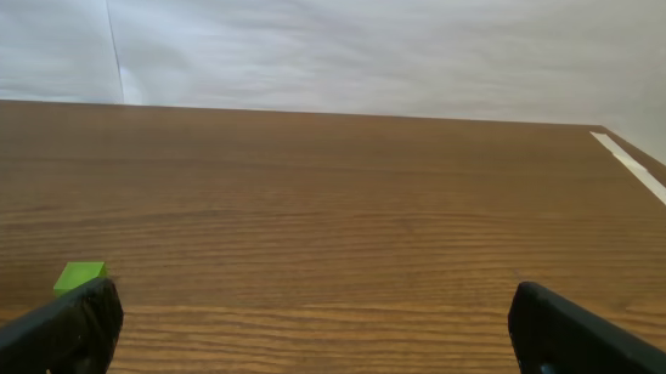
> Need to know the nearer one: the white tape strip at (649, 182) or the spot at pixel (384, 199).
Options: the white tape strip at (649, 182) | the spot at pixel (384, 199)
the spot at pixel (384, 199)
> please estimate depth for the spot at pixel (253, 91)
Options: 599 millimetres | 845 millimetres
599 millimetres
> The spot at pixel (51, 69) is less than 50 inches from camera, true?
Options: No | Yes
Yes
